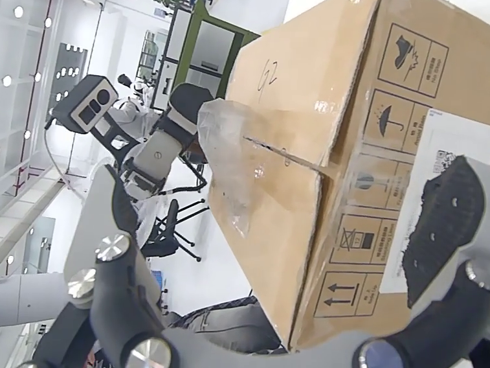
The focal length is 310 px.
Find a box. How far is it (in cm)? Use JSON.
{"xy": [384, 83], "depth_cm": 17.4}
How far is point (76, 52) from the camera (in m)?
5.82
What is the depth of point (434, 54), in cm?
18.2
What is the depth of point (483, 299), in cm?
6.3
